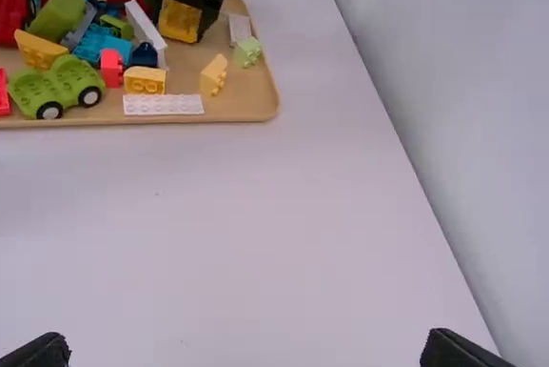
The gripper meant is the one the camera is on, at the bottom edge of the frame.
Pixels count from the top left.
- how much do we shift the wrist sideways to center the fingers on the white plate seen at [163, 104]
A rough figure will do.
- Maybe 10 centimetres to the left.
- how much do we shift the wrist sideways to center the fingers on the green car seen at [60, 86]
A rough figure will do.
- Maybe 21 centimetres to the left.
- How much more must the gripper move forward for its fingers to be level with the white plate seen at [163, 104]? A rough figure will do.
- Something like 40 centimetres.
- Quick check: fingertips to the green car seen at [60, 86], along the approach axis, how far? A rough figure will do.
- 37 centimetres forward.
